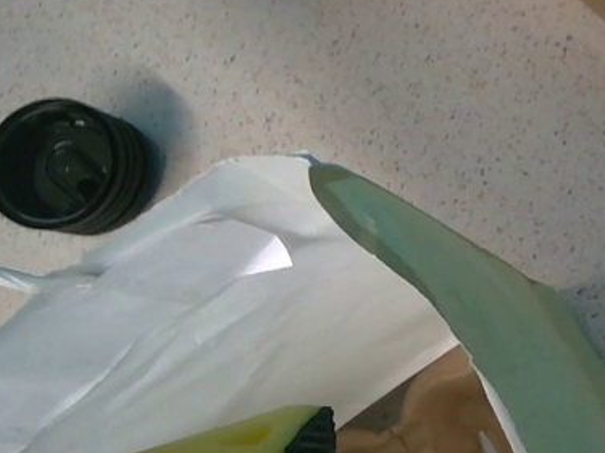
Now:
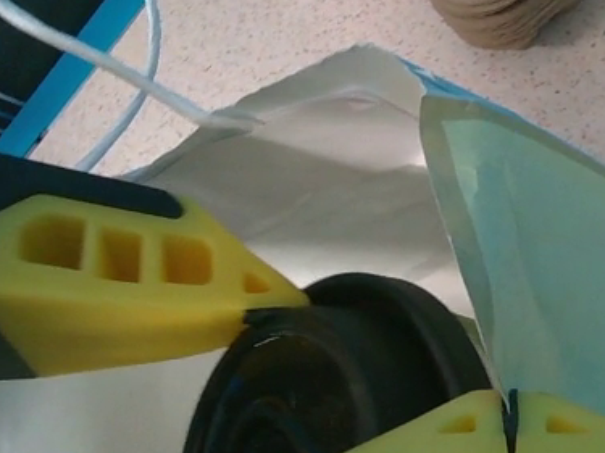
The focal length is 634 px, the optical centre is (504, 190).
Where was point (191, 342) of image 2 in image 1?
moved
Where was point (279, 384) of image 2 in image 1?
moved
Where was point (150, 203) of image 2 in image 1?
moved
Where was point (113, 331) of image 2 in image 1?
moved
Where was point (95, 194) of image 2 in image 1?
moved
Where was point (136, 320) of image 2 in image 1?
out of view
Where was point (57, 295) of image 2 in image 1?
out of view
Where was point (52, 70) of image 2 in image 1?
out of view
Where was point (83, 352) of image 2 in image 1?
moved
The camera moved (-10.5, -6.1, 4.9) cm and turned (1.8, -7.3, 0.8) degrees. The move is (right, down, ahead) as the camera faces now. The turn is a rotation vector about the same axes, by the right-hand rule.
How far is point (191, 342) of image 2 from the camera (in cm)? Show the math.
Match in image 1: it moved, so can't triangulate
Estimated depth ≈ 13.5 cm
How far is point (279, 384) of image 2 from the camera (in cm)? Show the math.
Match in image 1: it moved, so can't triangulate
Estimated depth ≈ 13.1 cm
